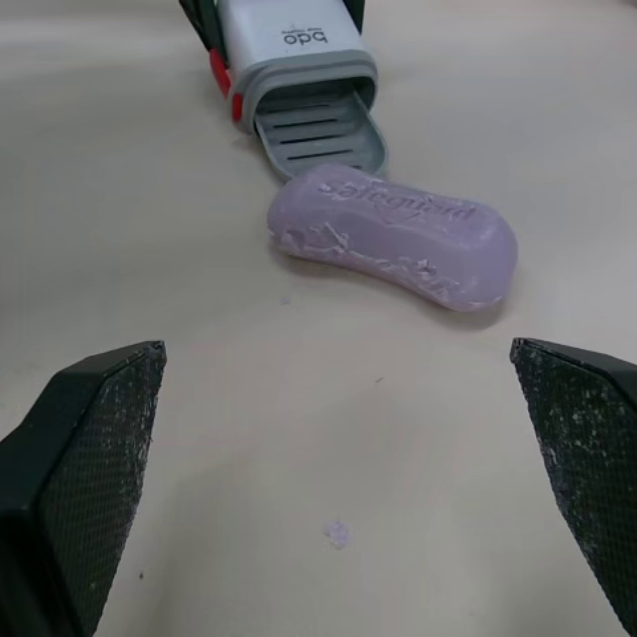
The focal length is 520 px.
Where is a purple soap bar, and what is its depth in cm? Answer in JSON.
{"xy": [446, 248], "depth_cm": 16.2}
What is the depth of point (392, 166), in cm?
23.7
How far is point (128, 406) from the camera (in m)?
0.083
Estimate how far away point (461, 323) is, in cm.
18.1
